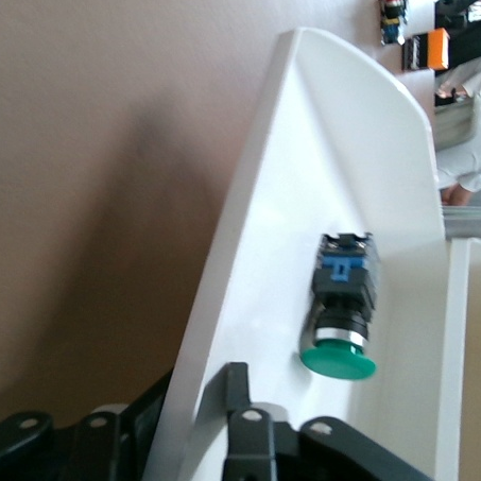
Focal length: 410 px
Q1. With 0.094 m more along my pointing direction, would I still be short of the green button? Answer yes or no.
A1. No.

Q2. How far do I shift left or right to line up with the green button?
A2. Right by 0.07 m.

